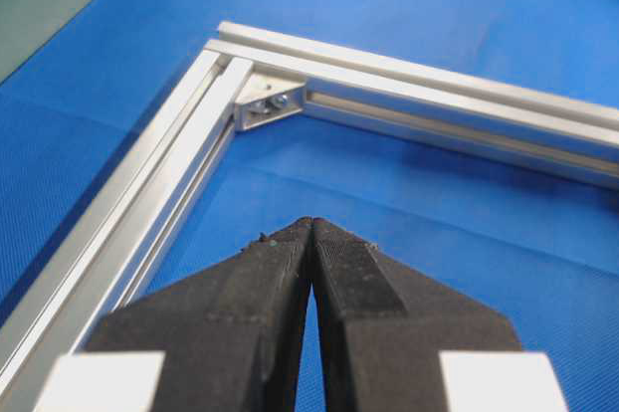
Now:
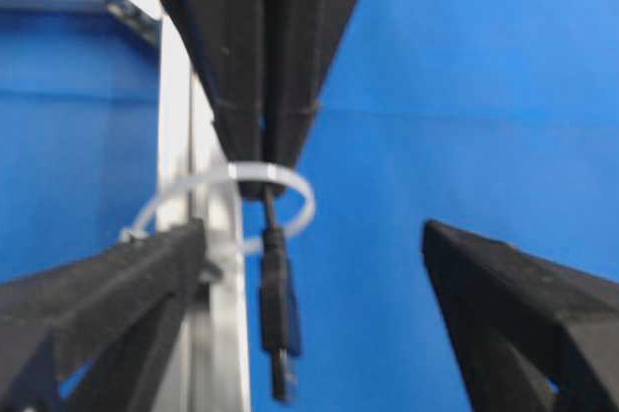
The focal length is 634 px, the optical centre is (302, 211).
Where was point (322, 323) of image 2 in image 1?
out of view
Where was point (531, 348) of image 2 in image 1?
on the gripper
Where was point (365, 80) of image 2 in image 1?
out of view
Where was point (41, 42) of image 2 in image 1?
[570, 212]
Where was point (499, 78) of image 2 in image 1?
out of view
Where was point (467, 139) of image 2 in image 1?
out of view
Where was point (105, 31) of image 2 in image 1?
out of view
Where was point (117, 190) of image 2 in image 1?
out of view
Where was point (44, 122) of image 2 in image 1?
[586, 299]
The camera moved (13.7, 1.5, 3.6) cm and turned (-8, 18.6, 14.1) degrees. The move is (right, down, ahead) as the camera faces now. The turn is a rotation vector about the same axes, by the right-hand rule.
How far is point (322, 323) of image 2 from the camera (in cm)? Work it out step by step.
In image 1: out of view, so can't triangulate
Estimated depth ≈ 22.8 cm
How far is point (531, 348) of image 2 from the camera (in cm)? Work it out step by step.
In image 1: it moves with the camera, so can't triangulate
Estimated depth ≈ 8.8 cm
